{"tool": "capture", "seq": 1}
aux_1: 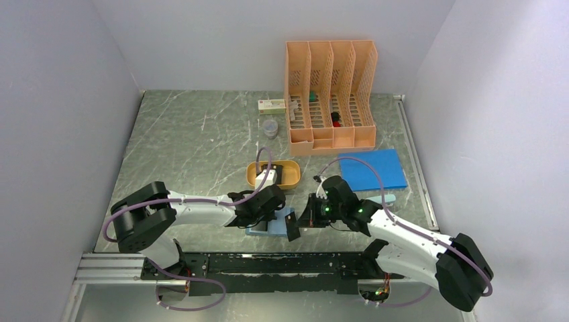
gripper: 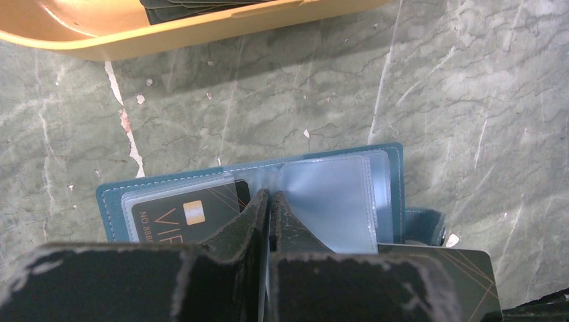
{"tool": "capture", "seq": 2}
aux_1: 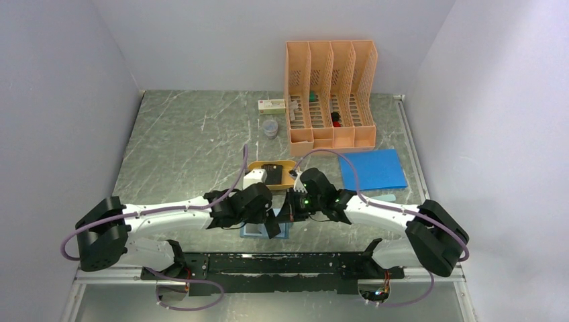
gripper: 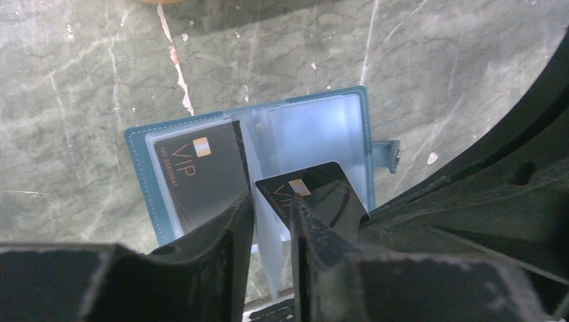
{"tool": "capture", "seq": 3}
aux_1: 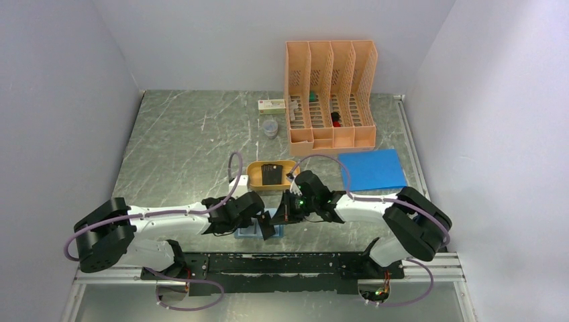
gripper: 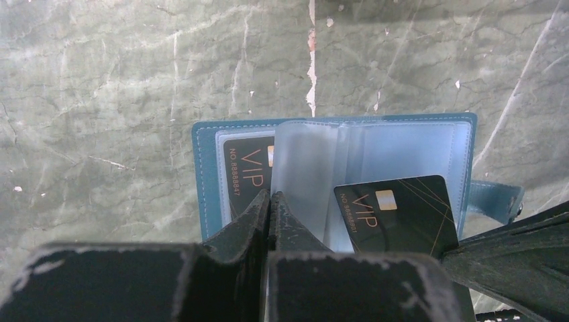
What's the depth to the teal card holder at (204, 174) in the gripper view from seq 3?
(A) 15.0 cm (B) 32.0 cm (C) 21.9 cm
(A) 15.0 cm
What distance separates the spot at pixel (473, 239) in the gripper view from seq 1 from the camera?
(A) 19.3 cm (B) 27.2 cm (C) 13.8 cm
(A) 19.3 cm
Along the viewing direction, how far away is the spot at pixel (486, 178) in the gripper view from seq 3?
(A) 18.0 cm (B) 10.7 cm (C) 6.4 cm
(A) 18.0 cm
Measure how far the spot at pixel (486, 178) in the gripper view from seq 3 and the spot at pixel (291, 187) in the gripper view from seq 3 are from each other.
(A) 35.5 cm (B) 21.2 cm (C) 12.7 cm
(C) 12.7 cm
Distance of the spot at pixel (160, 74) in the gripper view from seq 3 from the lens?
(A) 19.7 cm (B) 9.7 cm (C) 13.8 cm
(C) 13.8 cm
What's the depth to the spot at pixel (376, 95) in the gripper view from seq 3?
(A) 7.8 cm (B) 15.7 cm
(B) 15.7 cm
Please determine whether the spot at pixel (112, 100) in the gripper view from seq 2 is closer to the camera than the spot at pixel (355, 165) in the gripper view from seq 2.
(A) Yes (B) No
(A) Yes
